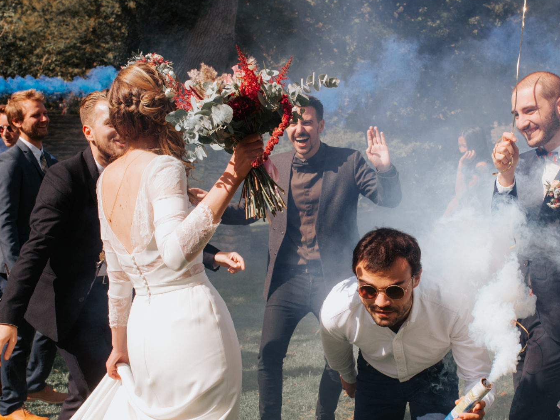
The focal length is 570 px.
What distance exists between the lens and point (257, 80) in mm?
2424

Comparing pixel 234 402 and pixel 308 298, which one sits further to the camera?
pixel 308 298

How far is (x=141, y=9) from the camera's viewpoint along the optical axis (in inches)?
628

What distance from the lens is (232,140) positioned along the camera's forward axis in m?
2.48

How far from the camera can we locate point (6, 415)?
4.51 meters

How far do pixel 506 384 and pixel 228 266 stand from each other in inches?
127

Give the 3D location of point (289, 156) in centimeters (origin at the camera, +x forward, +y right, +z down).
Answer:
(453, 8, -43)

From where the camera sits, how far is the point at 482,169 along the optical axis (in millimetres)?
6780

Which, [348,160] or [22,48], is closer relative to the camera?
[348,160]

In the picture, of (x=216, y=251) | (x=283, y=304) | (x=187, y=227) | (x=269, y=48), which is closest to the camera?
(x=187, y=227)

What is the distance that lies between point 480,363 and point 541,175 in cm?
109

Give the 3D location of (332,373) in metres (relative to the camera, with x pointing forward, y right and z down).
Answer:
(4.13, 0.38, 1.18)

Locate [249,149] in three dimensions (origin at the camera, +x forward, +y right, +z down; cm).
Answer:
(245, -13, -26)

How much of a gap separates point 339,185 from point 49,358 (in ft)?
8.82

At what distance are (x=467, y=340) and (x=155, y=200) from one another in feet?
5.27

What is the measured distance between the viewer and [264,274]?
10181 mm

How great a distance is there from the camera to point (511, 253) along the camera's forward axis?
10.1ft

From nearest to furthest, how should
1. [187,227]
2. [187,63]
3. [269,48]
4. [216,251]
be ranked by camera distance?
[187,227] < [216,251] < [187,63] < [269,48]

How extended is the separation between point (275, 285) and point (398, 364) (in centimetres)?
158

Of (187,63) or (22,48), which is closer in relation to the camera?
(187,63)

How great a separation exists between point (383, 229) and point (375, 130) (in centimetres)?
160

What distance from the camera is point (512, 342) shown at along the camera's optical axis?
2596mm

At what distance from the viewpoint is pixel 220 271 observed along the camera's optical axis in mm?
10369
